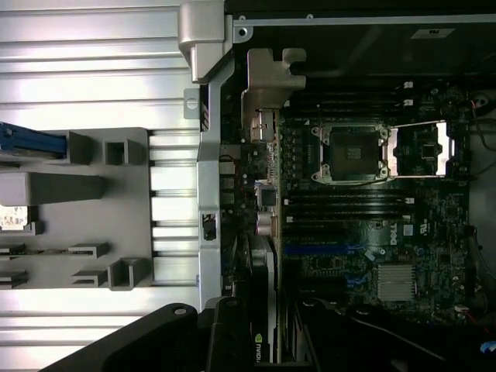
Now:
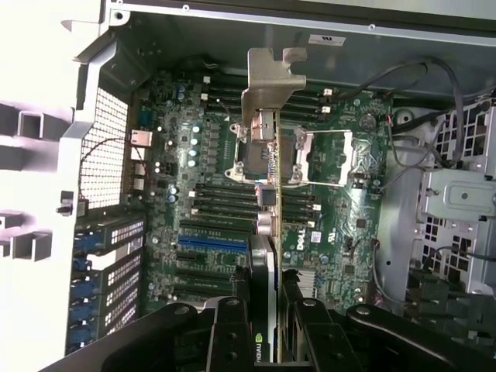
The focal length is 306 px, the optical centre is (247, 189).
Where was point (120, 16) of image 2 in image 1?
[243, 33]
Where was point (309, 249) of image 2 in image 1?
[403, 242]
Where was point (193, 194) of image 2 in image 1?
[287, 202]
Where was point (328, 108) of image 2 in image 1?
[411, 101]
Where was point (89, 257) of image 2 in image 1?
hidden
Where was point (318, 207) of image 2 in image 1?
[412, 200]
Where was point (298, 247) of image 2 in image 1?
[392, 242]
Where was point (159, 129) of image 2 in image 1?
[242, 140]
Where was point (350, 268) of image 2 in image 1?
[445, 257]
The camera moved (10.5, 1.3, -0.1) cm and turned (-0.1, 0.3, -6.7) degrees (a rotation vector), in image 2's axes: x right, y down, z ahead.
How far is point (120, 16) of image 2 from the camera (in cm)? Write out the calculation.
Same point in image 1: (243, 33)
Lens distortion: small
Without the rotation = (243, 33) rotated by (0.1, -0.3, 6.7) degrees = (260, 33)
Parallax in x = 260 - 120 = 140 px
Pixels from centre = 260 - 247 = 13 px
Depth = (focal length × move right - pixels from centre × move ahead) / parallax = (306 × 10.5 - 13 × (-0.1)) / 140 = (3213 - (-1.3)) / 140 = 3214.3 / 140 = 23.0 cm
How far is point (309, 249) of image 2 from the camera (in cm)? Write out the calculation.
Same point in image 1: (403, 242)
Lens distortion: small
Without the rotation = (403, 242) rotated by (0.1, -0.3, 6.7) degrees = (394, 259)
Parallax in x = 394 - 309 = 85 px
Pixels from centre = 394 - 247 = 147 px
Depth = (focal length × move right - pixels from centre × move ahead) / parallax = (306 × 10.5 - 147 × (-0.1)) / 85 = (3213 - (-14.7)) / 85 = 3227.7 / 85 = 38.0 cm
